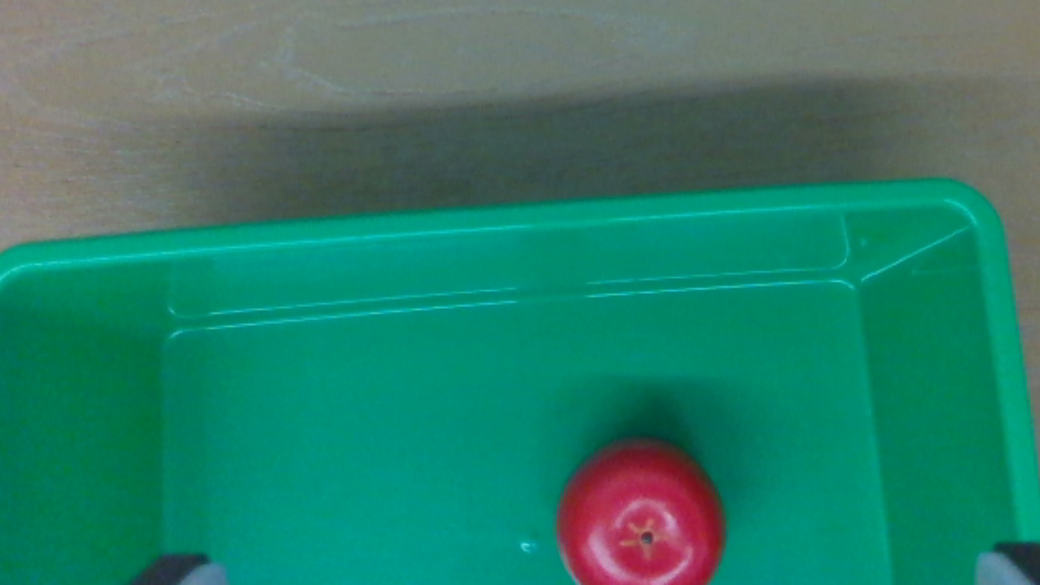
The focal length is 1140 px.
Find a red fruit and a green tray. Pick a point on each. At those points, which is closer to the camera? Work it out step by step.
Red fruit: at (642, 512), depth: about 49.5 cm
Green tray: at (335, 405), depth: about 56.6 cm
Compare the depths: 49.5 < 56.6
Closer: red fruit
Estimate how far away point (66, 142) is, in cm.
58.7
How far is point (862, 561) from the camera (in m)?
0.56
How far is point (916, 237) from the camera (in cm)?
49.7
